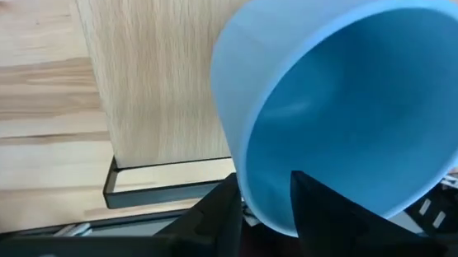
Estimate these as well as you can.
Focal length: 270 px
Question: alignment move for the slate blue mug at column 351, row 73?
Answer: I'd say 5.3 cm right and 3.8 cm up.

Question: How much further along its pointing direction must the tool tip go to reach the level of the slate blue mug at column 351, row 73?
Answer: Looks like 5.8 cm.

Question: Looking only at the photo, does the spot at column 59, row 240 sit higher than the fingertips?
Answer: No.

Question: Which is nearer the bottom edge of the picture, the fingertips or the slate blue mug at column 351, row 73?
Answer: The fingertips are closer to the bottom edge than the slate blue mug at column 351, row 73.

